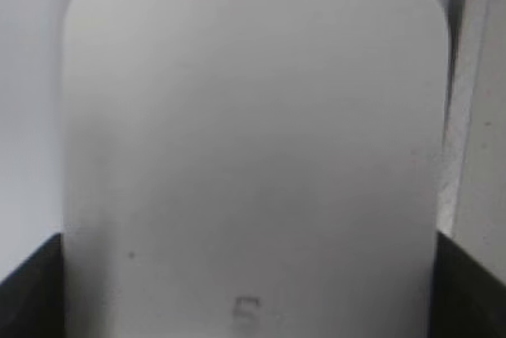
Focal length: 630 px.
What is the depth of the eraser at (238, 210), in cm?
9.9
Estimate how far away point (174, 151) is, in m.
0.098
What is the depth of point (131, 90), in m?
0.098
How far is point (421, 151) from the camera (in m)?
0.098
